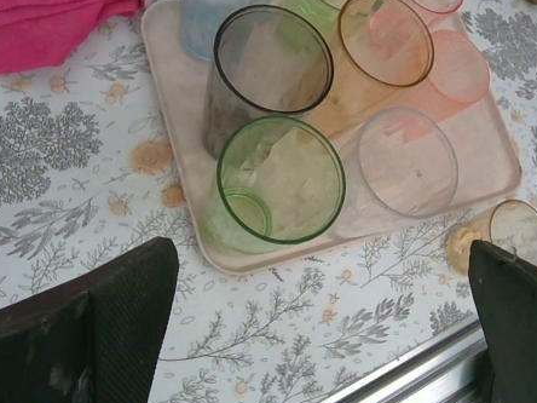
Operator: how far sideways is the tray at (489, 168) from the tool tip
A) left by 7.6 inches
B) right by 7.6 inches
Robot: B) right by 7.6 inches
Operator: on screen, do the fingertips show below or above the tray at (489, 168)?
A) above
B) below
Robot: B) below
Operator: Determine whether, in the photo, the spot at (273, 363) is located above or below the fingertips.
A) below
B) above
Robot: A) below
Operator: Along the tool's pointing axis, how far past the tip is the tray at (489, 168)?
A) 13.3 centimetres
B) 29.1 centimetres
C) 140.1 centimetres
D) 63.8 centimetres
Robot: B) 29.1 centimetres
